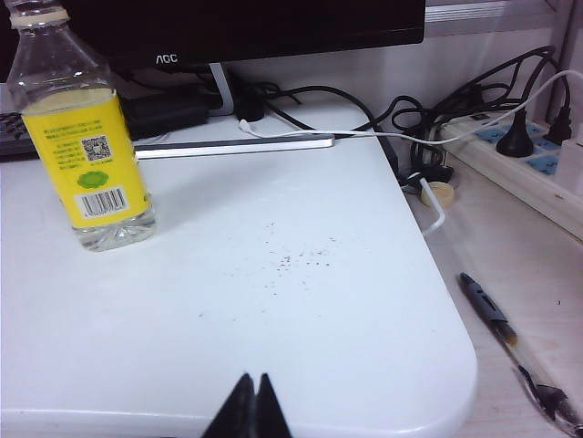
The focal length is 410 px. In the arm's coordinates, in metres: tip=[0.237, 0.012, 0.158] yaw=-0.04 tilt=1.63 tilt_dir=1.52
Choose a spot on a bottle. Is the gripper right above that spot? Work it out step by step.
Bottle: at (59, 82)
Going straight down, the gripper lands: below the image
Error right in the image: about -0.137 m
Error up in the image: about 0.195 m
Image right, in the arm's axes = (cos(yaw), sin(yaw)) = (cos(-0.04), sin(-0.04)) = (0.999, -0.040)
Image up, in the arm's axes = (-sin(yaw), cos(yaw)) = (0.040, 0.999)
Move = error right * image right + error up * image up = -0.137 * (0.999, -0.040) + 0.195 * (0.040, 0.999) = (-0.129, 0.200) m
New position = tip + move = (0.237, 0.012) + (-0.129, 0.200) = (0.108, 0.212) m
Distance to move = sqrt((-0.129)^2 + 0.200^2) = 0.238 m
Lined up (within 0.02 m)? 0.238 >= 0.02, so no
